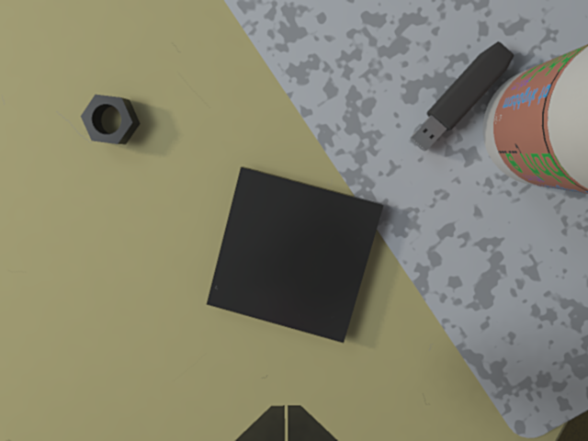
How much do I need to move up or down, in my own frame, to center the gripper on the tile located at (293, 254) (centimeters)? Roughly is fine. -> Up: 3 cm.
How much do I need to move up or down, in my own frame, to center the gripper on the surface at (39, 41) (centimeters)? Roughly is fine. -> Up: 12 cm.
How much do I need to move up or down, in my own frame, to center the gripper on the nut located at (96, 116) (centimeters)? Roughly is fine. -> Up: 9 cm.
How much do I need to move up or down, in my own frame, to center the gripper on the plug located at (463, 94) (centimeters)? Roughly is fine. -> Up: 10 cm.
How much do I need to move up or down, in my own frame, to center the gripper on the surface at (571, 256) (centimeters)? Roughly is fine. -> Up: 3 cm.
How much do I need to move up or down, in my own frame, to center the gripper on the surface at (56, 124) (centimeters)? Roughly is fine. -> Up: 9 cm.
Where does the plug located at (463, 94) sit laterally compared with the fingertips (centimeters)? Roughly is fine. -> Right: 7 cm.
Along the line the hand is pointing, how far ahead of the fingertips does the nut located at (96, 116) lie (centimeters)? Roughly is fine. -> 9 cm.
